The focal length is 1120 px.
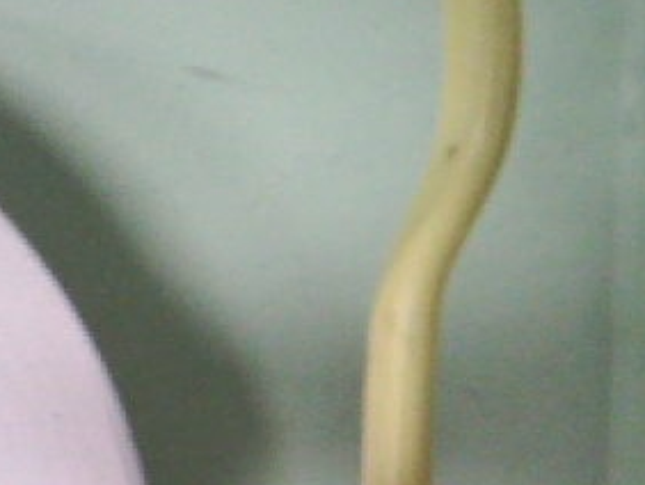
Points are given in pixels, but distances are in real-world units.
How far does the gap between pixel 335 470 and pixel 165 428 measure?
0.03 meters

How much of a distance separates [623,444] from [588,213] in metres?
0.04

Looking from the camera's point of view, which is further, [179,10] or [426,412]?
[179,10]

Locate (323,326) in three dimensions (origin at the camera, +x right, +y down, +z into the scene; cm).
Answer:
(0.0, 1.5, 19.9)

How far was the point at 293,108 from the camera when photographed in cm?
20.4

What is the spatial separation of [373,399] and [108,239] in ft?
0.33

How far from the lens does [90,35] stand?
208mm

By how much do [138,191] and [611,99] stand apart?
8.6 centimetres

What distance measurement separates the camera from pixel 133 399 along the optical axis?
20.1 centimetres

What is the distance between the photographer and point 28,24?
20.9 centimetres

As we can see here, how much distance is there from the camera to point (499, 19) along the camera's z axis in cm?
12.3

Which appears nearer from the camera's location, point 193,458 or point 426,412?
point 426,412

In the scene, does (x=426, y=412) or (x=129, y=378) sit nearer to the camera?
(x=426, y=412)

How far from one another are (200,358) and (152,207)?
2.8 cm

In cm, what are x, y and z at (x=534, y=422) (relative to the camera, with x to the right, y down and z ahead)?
(3.7, 3.2, 19.5)

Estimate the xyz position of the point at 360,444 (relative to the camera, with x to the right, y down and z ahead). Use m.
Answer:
(0.007, 0.036, 0.197)

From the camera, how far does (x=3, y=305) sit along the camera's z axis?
190mm

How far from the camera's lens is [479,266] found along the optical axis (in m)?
0.20

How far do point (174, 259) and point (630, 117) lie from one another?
3.31 inches

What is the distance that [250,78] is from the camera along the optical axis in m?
0.20

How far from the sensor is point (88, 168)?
0.20 m
